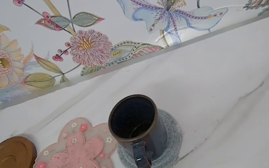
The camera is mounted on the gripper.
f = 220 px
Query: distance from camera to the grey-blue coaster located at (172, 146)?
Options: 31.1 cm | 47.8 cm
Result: 31.1 cm
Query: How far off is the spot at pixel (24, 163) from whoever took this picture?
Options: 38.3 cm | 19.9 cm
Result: 38.3 cm
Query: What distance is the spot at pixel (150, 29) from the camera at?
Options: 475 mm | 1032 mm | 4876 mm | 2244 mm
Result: 475 mm
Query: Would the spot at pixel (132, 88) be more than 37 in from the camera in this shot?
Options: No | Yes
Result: No
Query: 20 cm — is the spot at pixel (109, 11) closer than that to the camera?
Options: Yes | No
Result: No
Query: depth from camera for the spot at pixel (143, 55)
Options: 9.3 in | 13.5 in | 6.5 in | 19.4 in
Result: 19.4 in
